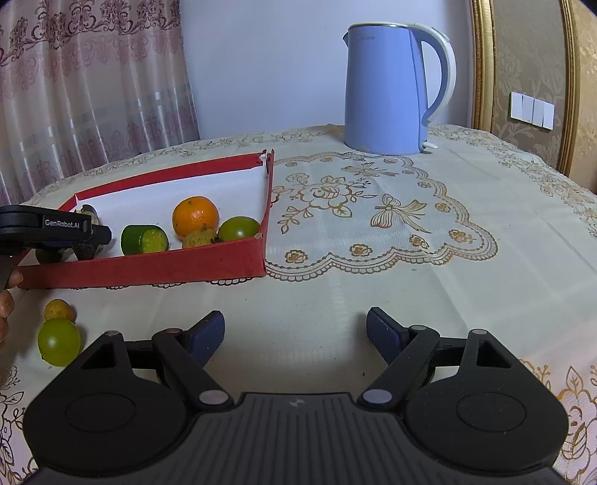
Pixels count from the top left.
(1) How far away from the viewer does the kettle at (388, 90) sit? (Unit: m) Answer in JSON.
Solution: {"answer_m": 0.366}
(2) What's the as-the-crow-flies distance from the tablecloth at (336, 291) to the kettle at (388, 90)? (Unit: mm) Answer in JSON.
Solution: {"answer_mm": 349}
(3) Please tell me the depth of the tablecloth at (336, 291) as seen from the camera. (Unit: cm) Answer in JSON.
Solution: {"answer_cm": 18.4}
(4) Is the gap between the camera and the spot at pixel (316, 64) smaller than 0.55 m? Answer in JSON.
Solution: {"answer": false}
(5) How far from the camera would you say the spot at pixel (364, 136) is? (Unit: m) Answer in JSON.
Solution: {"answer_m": 0.423}
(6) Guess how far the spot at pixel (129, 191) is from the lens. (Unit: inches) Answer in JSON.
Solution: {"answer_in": 13.1}
